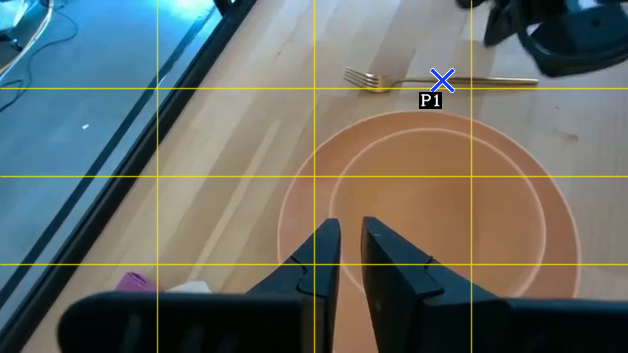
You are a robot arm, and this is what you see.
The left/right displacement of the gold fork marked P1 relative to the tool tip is 14 cm right.
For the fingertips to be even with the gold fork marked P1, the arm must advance 30 cm.
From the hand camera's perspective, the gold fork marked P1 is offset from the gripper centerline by 4 cm up.
